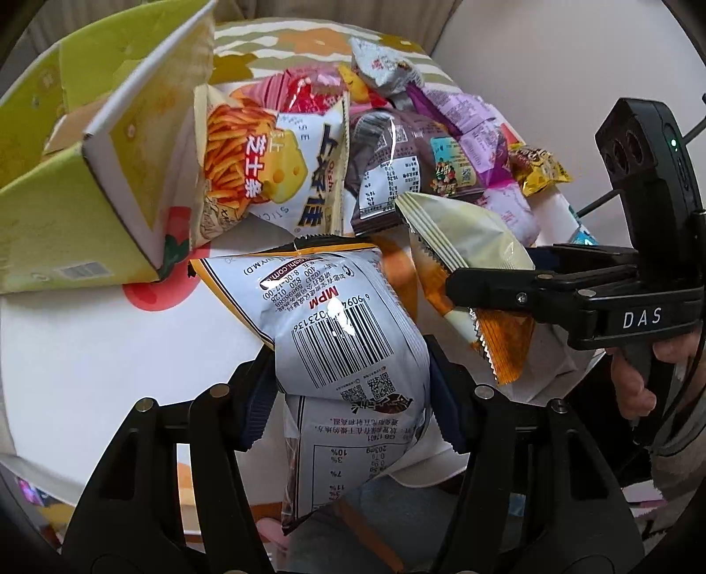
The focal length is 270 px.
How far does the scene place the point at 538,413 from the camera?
0.209 feet

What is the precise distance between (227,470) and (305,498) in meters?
0.06

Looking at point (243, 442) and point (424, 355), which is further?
point (424, 355)

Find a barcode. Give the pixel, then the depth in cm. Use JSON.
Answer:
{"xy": [336, 319], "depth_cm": 9.5}

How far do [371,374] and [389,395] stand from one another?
0.01 metres

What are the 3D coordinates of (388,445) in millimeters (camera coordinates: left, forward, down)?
(-13, 88, 66)

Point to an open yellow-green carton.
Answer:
(66, 211)

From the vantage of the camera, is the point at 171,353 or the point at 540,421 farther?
the point at 171,353

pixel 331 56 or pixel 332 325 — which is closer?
pixel 332 325

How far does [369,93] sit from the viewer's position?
188mm

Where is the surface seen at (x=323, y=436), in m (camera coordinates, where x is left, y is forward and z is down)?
(0.011, 0.085, 0.059)

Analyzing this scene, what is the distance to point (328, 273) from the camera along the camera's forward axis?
10.4cm

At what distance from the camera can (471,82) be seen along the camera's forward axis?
879mm

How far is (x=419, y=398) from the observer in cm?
9.2

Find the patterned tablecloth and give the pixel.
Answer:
[88, 352]

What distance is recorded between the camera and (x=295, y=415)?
0.286 feet

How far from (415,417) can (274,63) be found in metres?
0.84

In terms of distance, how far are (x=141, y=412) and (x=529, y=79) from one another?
115.0cm

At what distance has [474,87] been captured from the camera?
871mm

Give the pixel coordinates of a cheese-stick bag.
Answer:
[264,175]

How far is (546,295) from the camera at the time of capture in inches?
3.47

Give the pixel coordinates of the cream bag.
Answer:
[463,229]
